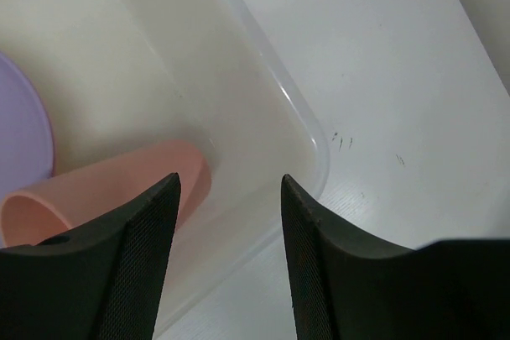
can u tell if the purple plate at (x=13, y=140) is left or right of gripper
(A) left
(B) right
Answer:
A
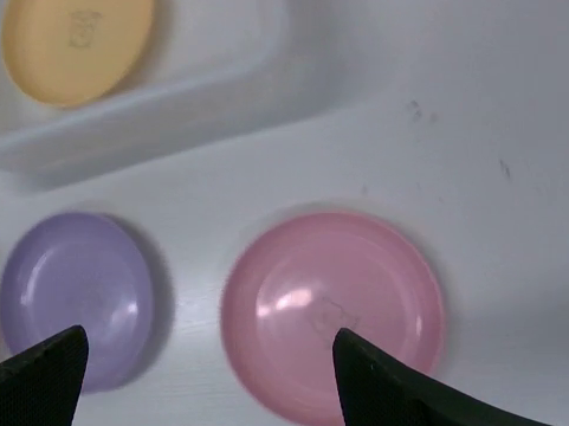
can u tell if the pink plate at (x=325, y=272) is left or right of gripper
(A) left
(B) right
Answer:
B
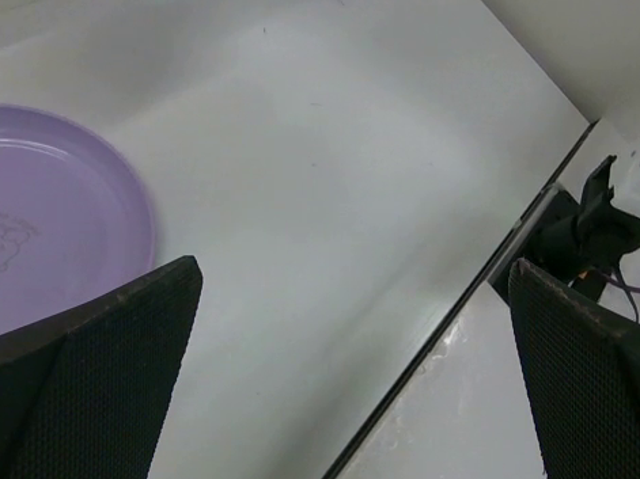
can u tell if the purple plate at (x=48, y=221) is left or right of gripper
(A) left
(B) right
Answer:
A
